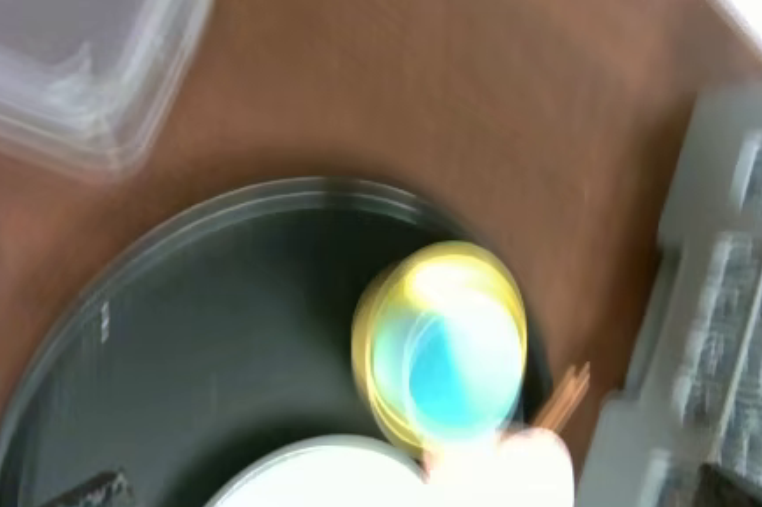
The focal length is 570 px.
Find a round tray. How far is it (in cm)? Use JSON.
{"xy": [188, 374], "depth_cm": 30.4}
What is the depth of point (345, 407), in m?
0.355
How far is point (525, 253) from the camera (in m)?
0.431
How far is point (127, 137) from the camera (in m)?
0.279
